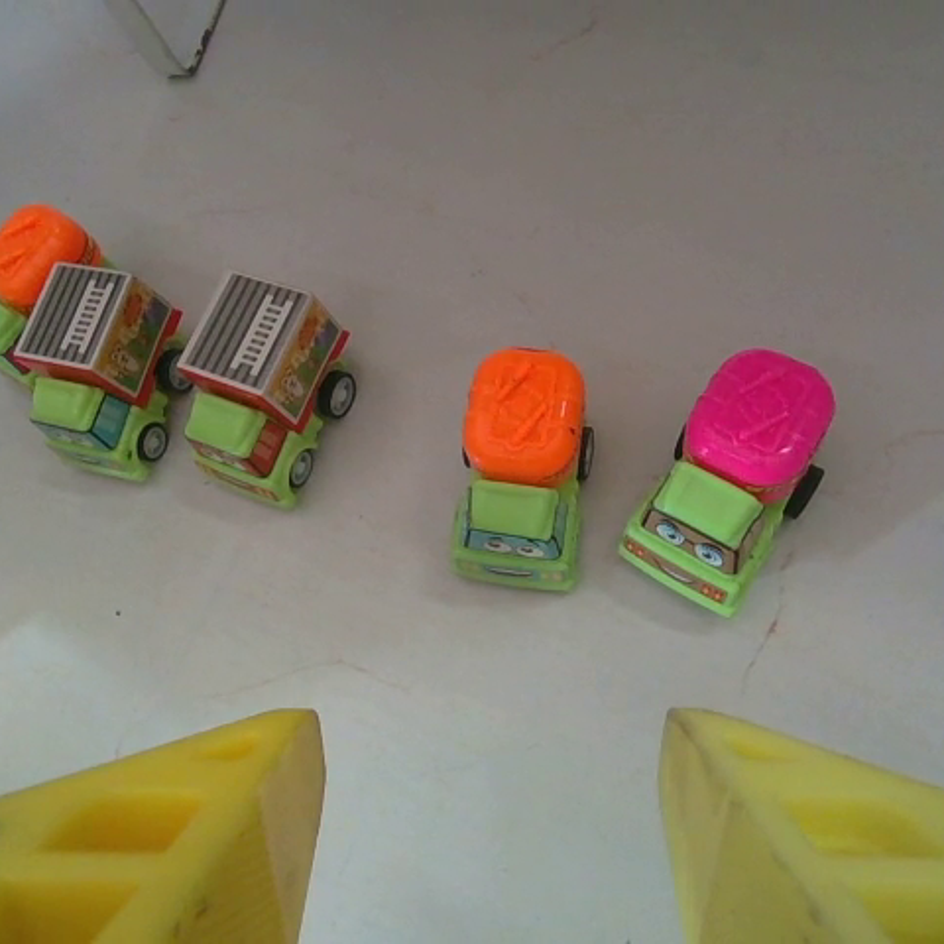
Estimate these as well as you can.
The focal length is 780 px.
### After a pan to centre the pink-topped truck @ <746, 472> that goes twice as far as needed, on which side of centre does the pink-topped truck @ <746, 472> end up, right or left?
Left.

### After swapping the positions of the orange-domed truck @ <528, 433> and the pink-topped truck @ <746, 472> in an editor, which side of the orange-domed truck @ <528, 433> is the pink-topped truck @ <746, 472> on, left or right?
Left.

